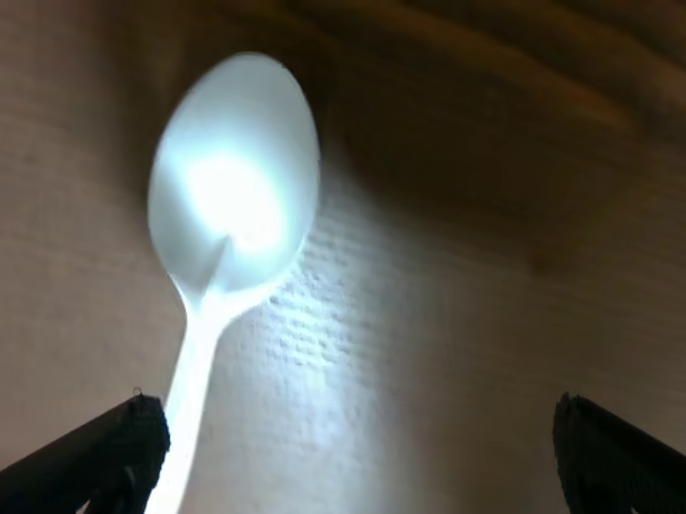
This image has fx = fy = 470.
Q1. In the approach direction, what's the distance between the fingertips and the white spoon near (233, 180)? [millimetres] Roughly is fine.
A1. About 30 mm along the axis.

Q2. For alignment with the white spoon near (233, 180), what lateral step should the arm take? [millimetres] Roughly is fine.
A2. Just about 26 mm left.

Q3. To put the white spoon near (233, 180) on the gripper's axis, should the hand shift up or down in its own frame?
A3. You'd move up.

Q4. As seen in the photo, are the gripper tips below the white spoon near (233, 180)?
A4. Yes.

